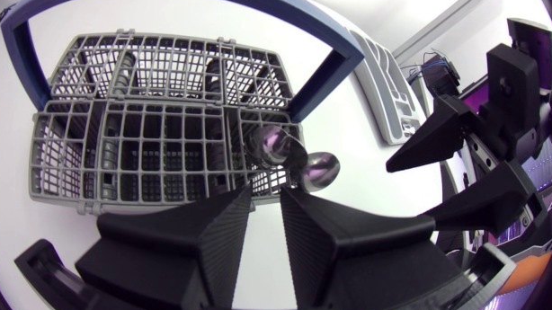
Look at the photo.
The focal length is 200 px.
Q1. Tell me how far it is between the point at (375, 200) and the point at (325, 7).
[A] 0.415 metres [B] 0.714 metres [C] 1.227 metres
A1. [B] 0.714 metres

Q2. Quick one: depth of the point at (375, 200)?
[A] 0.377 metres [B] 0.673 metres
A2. [A] 0.377 metres

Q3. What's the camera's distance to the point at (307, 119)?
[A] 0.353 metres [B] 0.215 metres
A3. [A] 0.353 metres

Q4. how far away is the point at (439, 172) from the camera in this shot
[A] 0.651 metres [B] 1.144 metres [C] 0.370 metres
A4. [A] 0.651 metres

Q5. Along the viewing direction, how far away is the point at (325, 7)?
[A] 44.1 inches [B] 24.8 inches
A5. [B] 24.8 inches

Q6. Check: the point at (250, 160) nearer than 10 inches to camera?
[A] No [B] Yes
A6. [B] Yes

